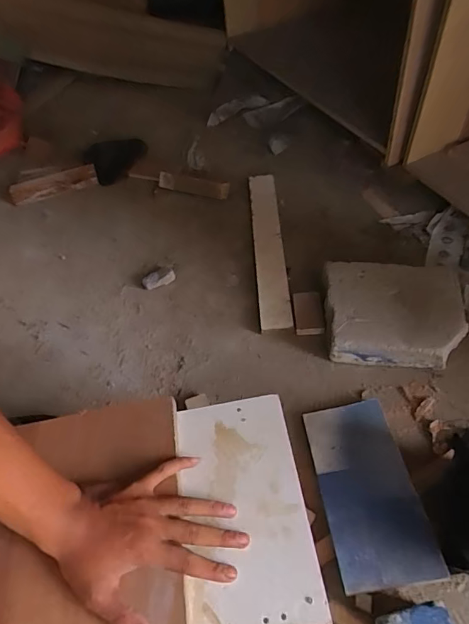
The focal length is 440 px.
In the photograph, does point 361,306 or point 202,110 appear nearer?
point 361,306

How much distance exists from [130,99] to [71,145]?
10.38 inches

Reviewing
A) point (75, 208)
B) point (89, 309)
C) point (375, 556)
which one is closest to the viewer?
point (375, 556)

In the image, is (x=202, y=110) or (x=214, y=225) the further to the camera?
(x=202, y=110)

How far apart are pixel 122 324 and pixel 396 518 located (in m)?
0.628

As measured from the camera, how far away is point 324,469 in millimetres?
688

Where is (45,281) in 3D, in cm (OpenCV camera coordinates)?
(-45.4, -7.3, 105.2)

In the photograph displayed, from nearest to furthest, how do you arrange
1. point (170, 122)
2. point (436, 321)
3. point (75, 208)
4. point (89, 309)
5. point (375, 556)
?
point (375, 556) < point (436, 321) < point (89, 309) < point (75, 208) < point (170, 122)

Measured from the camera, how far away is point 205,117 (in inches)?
59.48

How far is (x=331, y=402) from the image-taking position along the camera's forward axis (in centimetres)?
78.5

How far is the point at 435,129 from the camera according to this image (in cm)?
112.2

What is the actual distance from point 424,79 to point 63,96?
1.152 m

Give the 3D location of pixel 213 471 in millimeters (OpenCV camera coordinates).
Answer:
(-23, 170, 468)

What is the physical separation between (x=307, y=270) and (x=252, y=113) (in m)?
0.704

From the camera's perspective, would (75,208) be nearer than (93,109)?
Yes

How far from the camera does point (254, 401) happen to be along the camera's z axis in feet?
1.693

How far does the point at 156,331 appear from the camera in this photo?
3.049 feet

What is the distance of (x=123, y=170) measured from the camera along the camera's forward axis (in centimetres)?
131.5

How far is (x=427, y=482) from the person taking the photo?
66.3 cm

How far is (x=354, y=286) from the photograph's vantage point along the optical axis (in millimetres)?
844

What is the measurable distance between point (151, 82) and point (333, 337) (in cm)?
139.0

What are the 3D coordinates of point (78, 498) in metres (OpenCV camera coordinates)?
(-0.143, 0.171, 0.401)

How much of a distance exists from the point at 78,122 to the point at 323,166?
33.34 inches
